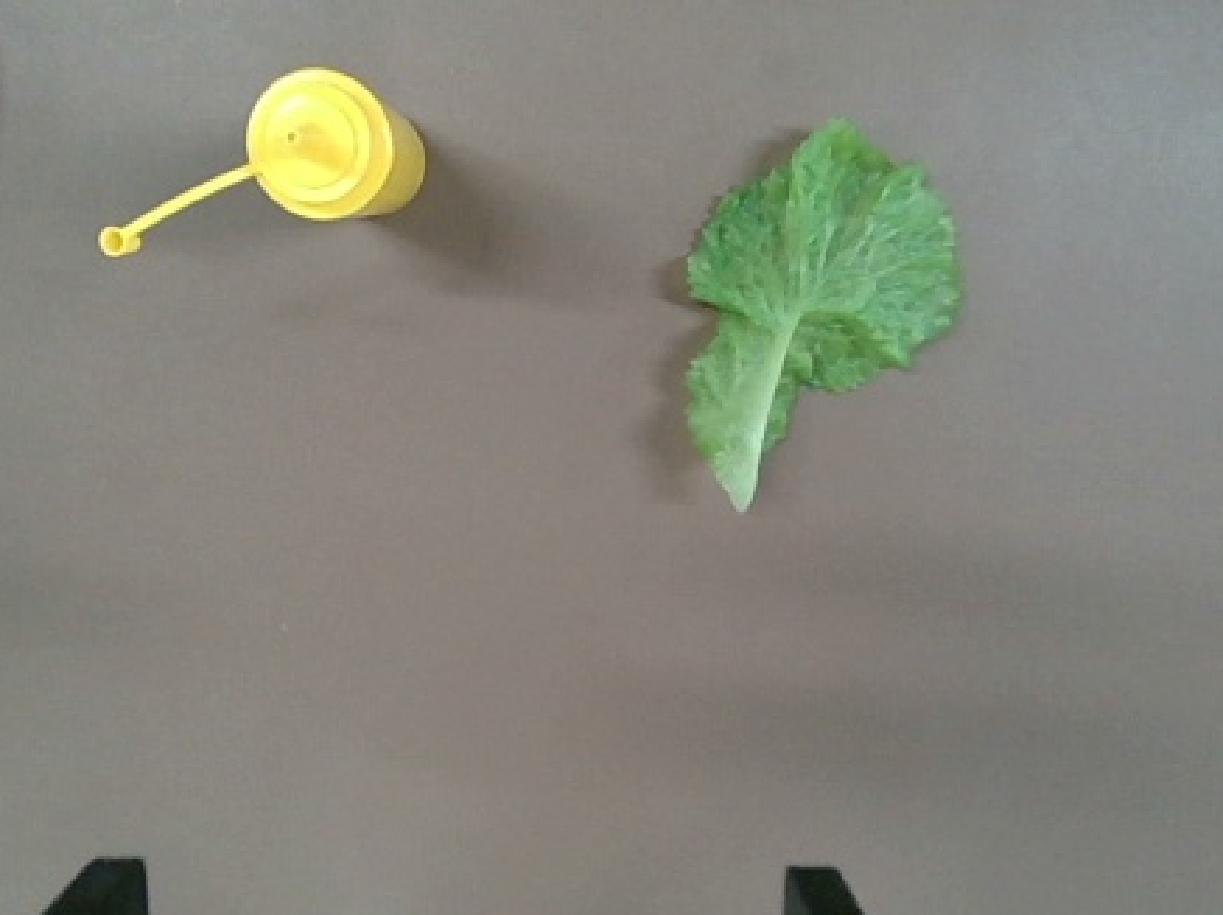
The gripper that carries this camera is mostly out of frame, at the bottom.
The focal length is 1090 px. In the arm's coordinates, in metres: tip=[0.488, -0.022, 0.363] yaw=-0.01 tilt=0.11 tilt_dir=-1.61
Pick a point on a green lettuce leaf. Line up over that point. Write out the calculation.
Green lettuce leaf: pixel (824, 261)
Spot straight below the gripper: (519, 452)
Gap right in the image ≈ 0.138 m
Gap up in the image ≈ 0.089 m
Image right, in the arm's axes = (cos(yaw), sin(yaw)) = (cos(-0.01), sin(-0.01)) = (1.000, -0.010)
Image up, in the arm's axes = (-sin(yaw), cos(yaw)) = (0.010, 1.000)
Move = gap right * image right + gap up * image up = 0.138 * (1.000, -0.010) + 0.089 * (0.010, 1.000) = (0.139, 0.088) m
Goal = tip + move = (0.488, -0.022) + (0.139, 0.088) = (0.627, 0.066) m
Distance to move = sqrt(0.139^2 + 0.088^2) = 0.165 m
Lined up already (within 0.02 m)? 0.165 >= 0.02, so no
